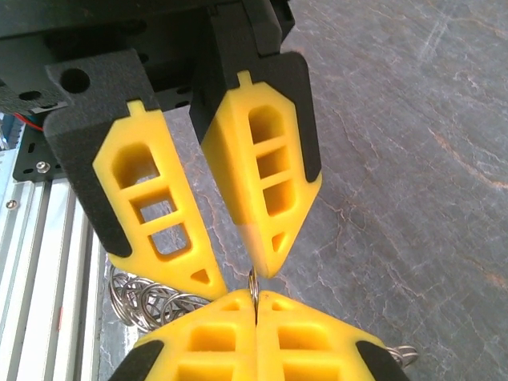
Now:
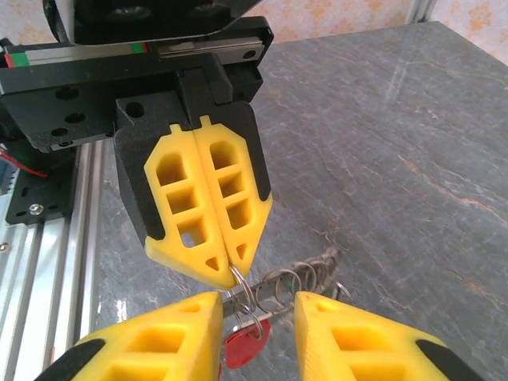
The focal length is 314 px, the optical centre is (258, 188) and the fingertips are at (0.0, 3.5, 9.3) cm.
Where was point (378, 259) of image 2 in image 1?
[395, 242]
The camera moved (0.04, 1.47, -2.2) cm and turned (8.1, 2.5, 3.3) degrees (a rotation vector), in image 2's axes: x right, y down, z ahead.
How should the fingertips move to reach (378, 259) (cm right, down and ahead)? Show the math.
In image 1: (395, 242)
Lens distortion: small
Corrected for the turn = (395, 242) rotated by (-8.1, -2.5, -3.3) degrees = (387, 280)
Disparity in y = 280 − 259 = 21 px
Pixels from centre = 280 − 188 = 92 px
Depth = (focal length × move down − pixels from centre × move ahead) / disparity = (314 × 1.47 − 92 × (-2.2)) / 21 = (461.58 − (-202.4)) / 21 = 663.98 / 21 = 31.6 cm
Right of the camera = (x − centre x) × depth / focal length = (378 − 258) × 31.6 / 314 = 12.1 cm
Down from the camera = (y − centre y) × depth / focal length = (259 − 188) × 31.6 / 314 = 7.1 cm
From the fingertips = (right, down, depth) − fingertips = (12.1, 7.1, 31.6) − (0.0, 3.5, 9.3) = (12.1, 3.6, 22.3) cm
Would closing now pinch that exact spot? no
